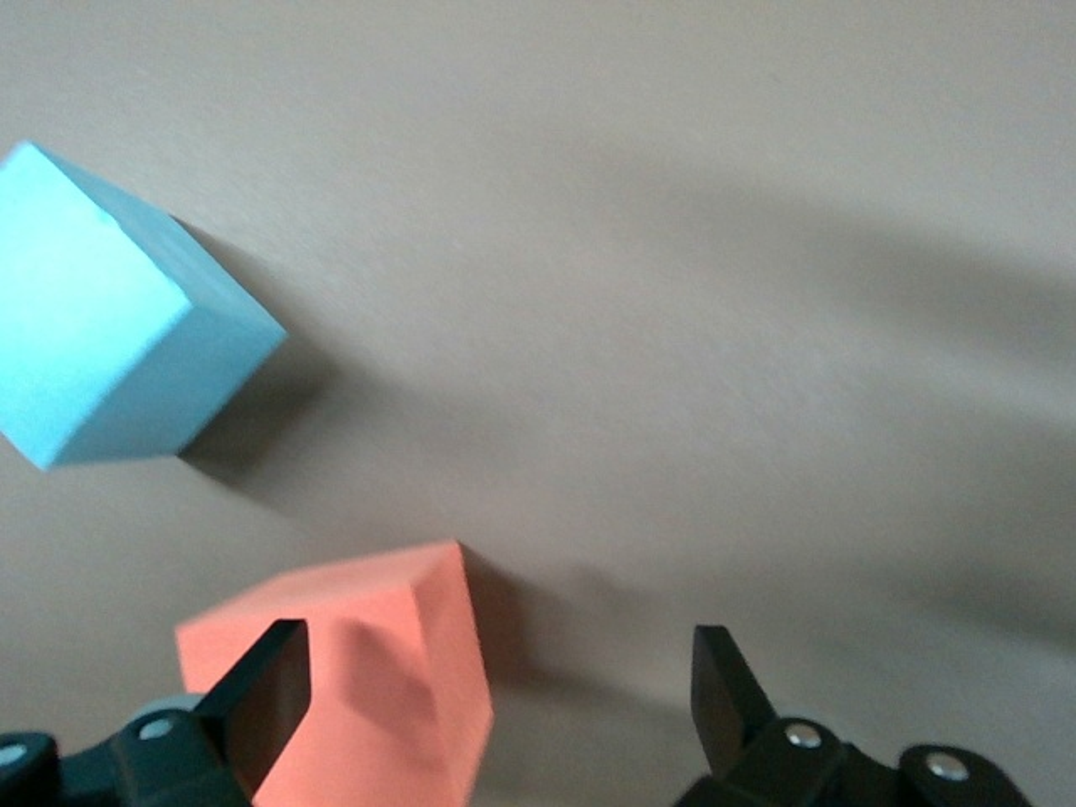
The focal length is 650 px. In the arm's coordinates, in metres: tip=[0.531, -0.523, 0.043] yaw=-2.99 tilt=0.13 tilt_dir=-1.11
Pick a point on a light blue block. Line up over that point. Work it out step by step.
Light blue block: at (131, 337)
Where the gripper would land: (518, 604)
Error right in the image ≈ -0.091 m
Error up in the image ≈ 0.082 m
Image right, in the arm's axes = (cos(yaw), sin(yaw)) = (cos(-2.99), sin(-2.99)) = (-0.989, -0.151)
Image up, in the arm's axes = (-sin(yaw), cos(yaw)) = (0.151, -0.989)
Move = error right * image right + error up * image up = -0.091 * (-0.989, -0.151) + 0.082 * (0.151, -0.989) = (0.102, -0.067) m
Goal = tip + move = (0.531, -0.523) + (0.102, -0.067) = (0.633, -0.590) m
Distance to move = sqrt(0.102^2 + (-0.067)^2) = 0.122 m
Lined up already (within 0.02 m)? 0.122 >= 0.02, so no
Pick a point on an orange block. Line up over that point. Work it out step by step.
Orange block: at (394, 732)
Where the gripper would land: (518, 604)
Error right in the image ≈ -0.024 m
Error up in the image ≈ -0.014 m
Image right, in the arm's axes = (cos(yaw), sin(yaw)) = (cos(-2.99), sin(-2.99)) = (-0.989, -0.151)
Image up, in the arm's axes = (-sin(yaw), cos(yaw)) = (0.151, -0.989)
Move = error right * image right + error up * image up = -0.024 * (-0.989, -0.151) + (-0.014) * (0.151, -0.989) = (0.022, 0.017) m
Goal = tip + move = (0.531, -0.523) + (0.022, 0.017) = (0.553, -0.506) m
Distance to move = sqrt(0.022^2 + 0.017^2) = 0.028 m
Lined up already (within 0.02 m)? 0.028 >= 0.02, so no
